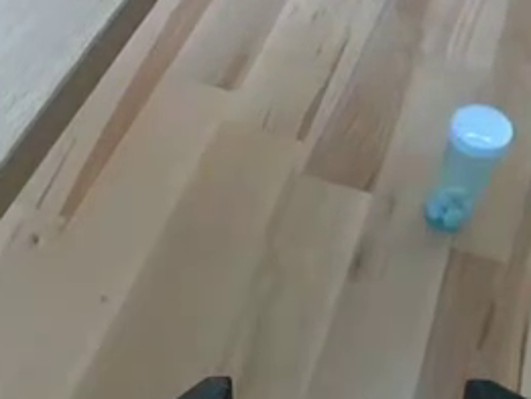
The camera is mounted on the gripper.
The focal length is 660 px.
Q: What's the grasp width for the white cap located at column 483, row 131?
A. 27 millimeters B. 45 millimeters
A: A
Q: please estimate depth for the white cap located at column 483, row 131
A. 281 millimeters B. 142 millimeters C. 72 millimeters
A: A
